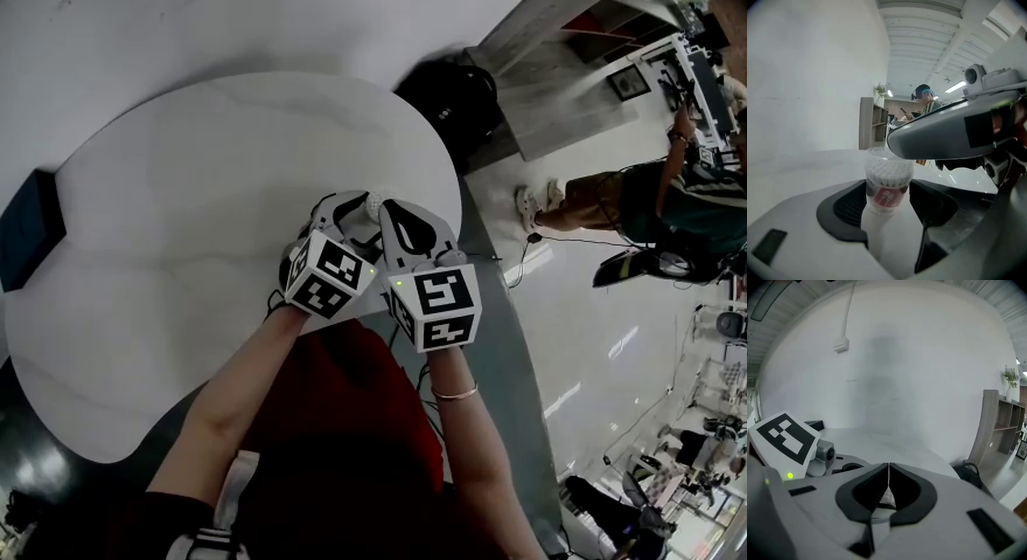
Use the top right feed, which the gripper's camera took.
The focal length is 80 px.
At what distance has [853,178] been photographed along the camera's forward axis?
156 millimetres

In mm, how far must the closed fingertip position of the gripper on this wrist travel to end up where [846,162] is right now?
151

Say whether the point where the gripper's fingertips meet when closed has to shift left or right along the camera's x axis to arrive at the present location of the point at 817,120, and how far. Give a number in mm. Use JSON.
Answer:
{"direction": "left", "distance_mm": 369}

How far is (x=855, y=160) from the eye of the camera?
0.22m

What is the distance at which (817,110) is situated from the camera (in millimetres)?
336

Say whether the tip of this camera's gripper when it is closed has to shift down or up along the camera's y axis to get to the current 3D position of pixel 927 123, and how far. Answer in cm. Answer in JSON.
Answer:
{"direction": "up", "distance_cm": 6.4}

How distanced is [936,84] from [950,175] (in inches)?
140.12

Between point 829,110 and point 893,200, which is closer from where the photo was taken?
point 893,200

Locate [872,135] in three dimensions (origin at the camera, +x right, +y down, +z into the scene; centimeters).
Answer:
(-23.2, -6.6, 131.0)

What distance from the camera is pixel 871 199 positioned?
3.20 inches

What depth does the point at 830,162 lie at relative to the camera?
19.0 centimetres

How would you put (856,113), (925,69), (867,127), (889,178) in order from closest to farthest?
(889,178)
(856,113)
(867,127)
(925,69)

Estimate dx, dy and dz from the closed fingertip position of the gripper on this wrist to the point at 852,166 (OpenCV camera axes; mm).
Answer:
(-98, 12, 86)

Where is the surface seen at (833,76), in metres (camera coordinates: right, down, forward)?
(-0.315, -0.372, 0.368)

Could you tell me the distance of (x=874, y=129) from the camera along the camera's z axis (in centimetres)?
137.6

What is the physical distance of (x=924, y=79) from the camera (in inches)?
109.62

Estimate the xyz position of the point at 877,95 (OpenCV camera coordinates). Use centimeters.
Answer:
(-14.2, -69.7, 119.7)

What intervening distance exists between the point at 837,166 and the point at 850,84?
635 mm

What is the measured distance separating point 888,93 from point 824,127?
447.8cm

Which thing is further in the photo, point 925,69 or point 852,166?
point 925,69

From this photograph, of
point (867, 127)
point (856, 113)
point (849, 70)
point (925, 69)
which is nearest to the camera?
point (849, 70)

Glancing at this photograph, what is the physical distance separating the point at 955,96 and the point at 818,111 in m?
5.61

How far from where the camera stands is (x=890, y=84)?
3.74 meters

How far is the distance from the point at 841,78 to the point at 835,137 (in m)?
0.40

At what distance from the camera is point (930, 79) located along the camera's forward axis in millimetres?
2590

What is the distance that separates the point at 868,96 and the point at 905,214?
1.03m
